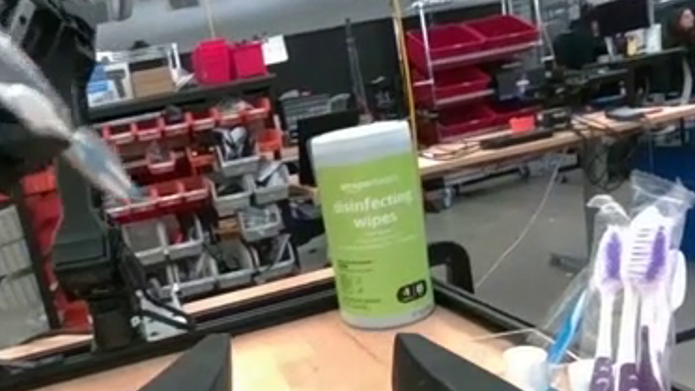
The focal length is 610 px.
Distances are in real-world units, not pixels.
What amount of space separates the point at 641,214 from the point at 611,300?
43mm

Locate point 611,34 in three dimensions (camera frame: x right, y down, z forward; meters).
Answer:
(1.876, -1.145, 4.857)

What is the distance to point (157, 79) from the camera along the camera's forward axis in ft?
7.36

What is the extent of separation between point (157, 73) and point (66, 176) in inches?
67.98

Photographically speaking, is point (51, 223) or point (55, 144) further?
point (51, 223)

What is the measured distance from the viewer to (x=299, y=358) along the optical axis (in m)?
0.61

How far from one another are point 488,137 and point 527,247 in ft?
3.96

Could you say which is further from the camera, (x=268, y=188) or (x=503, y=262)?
(x=503, y=262)

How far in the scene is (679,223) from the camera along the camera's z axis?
30.4cm

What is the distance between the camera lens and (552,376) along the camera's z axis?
33.5 cm

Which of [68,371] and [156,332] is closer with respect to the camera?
[68,371]

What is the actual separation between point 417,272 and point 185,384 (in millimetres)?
598

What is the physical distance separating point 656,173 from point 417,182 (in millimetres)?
2984

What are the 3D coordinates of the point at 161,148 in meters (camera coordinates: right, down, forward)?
(-0.709, -0.178, 2.243)

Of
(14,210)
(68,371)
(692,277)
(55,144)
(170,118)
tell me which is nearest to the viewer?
(55,144)

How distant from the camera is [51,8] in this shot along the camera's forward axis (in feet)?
1.24

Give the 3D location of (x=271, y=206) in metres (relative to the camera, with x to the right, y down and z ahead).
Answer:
(-0.305, 0.046, 2.371)

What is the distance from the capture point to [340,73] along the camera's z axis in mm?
5277

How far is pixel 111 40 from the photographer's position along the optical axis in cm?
502.4

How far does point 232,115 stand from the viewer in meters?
2.30

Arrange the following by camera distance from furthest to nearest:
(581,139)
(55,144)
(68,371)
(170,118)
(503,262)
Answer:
(503,262)
(581,139)
(170,118)
(68,371)
(55,144)

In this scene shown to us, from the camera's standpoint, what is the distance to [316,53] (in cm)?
524.4

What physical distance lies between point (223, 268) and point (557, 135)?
1511 millimetres
